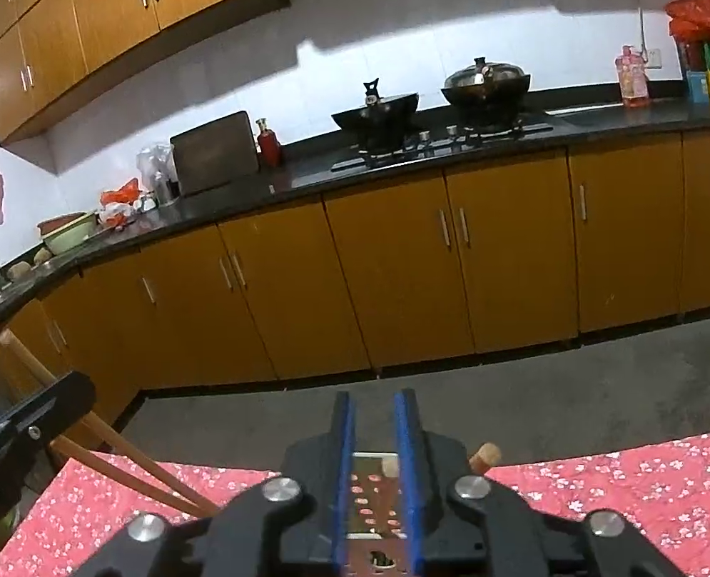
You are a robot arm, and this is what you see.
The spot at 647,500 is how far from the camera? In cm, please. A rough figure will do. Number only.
29
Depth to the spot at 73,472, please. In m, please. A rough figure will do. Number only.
0.52
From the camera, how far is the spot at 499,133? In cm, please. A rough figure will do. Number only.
128
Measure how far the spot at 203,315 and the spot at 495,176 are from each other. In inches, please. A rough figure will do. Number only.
45
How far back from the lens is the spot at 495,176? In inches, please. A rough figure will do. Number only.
48
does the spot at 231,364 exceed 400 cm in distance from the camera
Nope.
